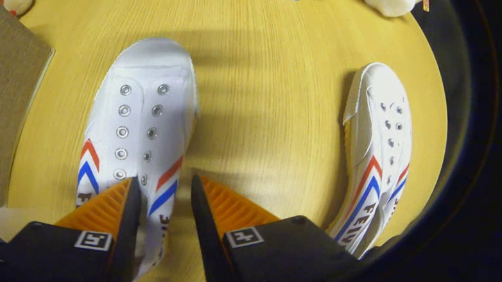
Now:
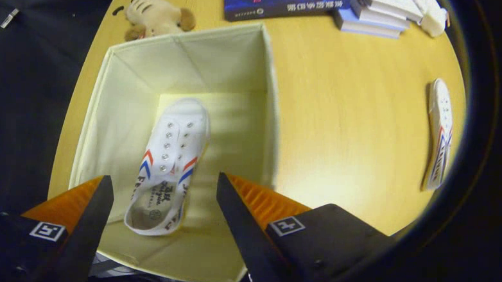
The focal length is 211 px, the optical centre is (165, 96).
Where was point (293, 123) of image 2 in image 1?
[58, 88]
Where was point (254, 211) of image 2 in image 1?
on the gripper
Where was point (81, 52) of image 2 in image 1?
hidden
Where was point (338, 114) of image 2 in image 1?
hidden
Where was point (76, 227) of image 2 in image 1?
on the gripper
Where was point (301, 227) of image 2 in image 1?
on the gripper
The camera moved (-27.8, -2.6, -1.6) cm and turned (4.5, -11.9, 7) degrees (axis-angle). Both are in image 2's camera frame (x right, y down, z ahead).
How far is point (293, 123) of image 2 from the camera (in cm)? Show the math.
In image 1: (58, 88)
Lens distortion: too large to triangulate
Estimated depth: about 27.9 cm
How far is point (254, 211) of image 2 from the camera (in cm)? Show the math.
In image 1: it moves with the camera, so can't triangulate
Estimated depth: about 8.6 cm
